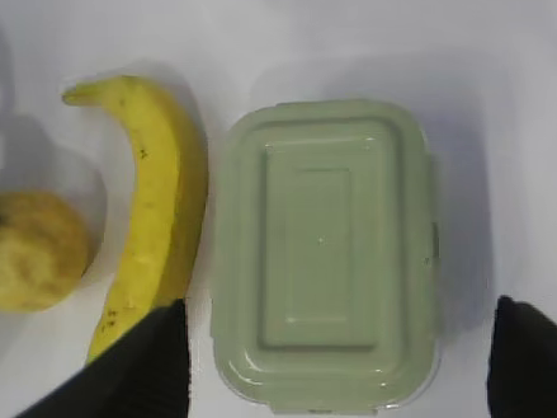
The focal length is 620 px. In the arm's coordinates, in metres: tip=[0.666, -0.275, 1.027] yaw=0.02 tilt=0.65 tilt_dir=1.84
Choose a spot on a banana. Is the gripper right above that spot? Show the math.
Banana: pixel (156, 225)
Spot straight below the gripper: (396, 342)
Error right in the image: about -0.128 m
Error up in the image: about 0.063 m
Image right, in the arm's axes = (cos(yaw), sin(yaw)) = (cos(0.02), sin(0.02)) = (1.000, 0.020)
Image up, in the arm's axes = (-sin(yaw), cos(yaw)) = (-0.020, 1.000)
Move = error right * image right + error up * image up = -0.128 * (1.000, 0.020) + 0.063 * (-0.020, 1.000) = (-0.129, 0.060) m
New position = tip + move = (0.666, -0.275) + (-0.129, 0.060) = (0.537, -0.215) m
Distance to move = sqrt((-0.129)^2 + 0.060^2) = 0.142 m
Lined up (within 0.02 m)? 0.142 >= 0.02, so no
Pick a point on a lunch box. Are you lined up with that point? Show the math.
Lunch box: pixel (321, 252)
Spot straight below the gripper: (396, 342)
Error right in the image: about -0.033 m
Error up in the image: about 0.042 m
Image right, in the arm's axes = (cos(yaw), sin(yaw)) = (cos(0.02), sin(0.02)) = (1.000, 0.020)
Image up, in the arm's axes = (-sin(yaw), cos(yaw)) = (-0.020, 1.000)
Move = error right * image right + error up * image up = -0.033 * (1.000, 0.020) + 0.042 * (-0.020, 1.000) = (-0.034, 0.041) m
New position = tip + move = (0.666, -0.275) + (-0.034, 0.041) = (0.632, -0.234) m
Distance to move = sqrt((-0.034)^2 + 0.041^2) = 0.053 m
Lined up (within 0.02 m)? 0.053 >= 0.02, so no
